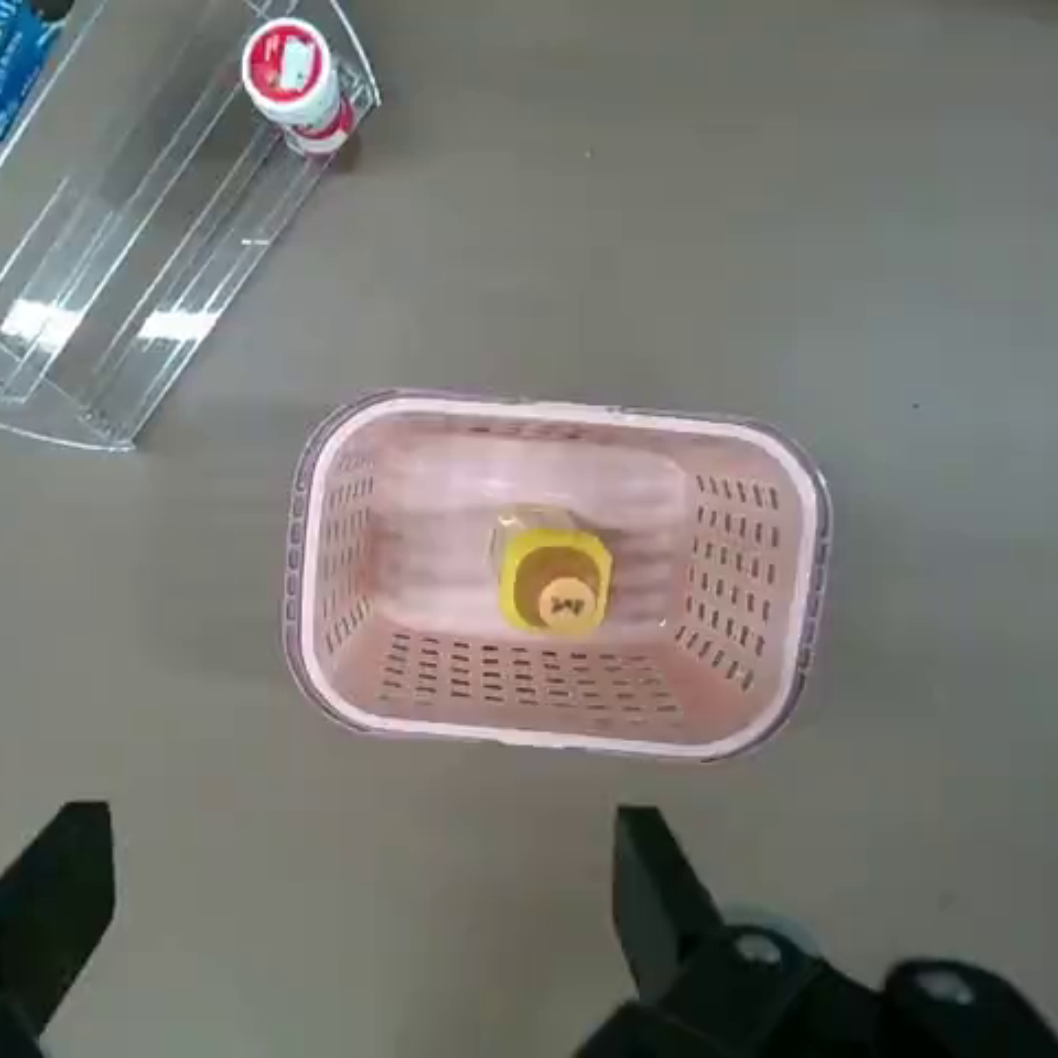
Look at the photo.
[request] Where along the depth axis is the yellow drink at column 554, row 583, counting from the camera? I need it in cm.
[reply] The camera is 43.3cm from the yellow drink at column 554, row 583.
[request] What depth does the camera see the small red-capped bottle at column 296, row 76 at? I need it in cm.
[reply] Roughly 50.1cm.
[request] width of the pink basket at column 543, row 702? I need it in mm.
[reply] Approximately 199mm.
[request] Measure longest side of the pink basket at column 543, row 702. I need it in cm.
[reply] Roughly 30.0cm at its longest.
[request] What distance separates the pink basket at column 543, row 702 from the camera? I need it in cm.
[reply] That's 55.2cm.
